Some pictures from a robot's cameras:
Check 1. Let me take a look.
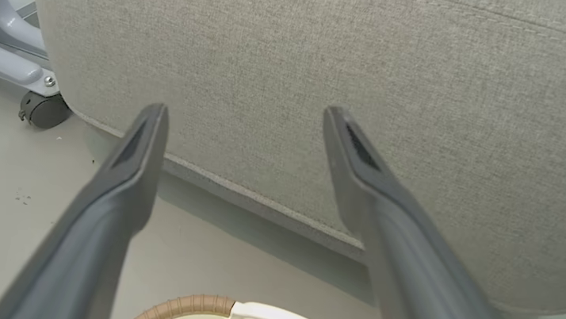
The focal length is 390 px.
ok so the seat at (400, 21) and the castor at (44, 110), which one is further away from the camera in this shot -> The castor
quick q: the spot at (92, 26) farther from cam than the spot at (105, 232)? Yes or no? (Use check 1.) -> Yes
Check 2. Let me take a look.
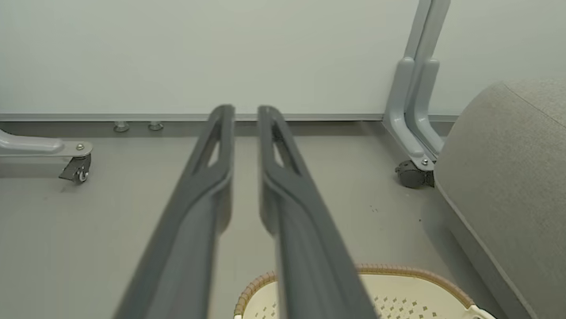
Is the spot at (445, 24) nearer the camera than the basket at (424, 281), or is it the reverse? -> The basket at (424, 281)
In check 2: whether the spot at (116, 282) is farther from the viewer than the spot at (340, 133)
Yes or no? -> No
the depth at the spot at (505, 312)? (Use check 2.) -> 0.651 m
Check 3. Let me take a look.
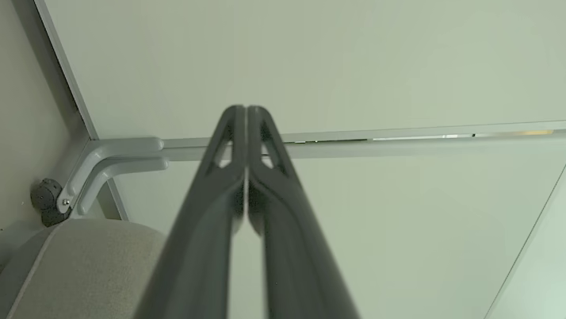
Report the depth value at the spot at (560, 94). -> 0.875 m
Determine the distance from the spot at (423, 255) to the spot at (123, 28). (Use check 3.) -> 1.060 m
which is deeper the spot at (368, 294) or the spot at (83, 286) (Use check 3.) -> The spot at (368, 294)
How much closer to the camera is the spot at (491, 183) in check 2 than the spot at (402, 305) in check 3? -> 0.834 m
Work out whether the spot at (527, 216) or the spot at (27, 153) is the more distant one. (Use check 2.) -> The spot at (27, 153)
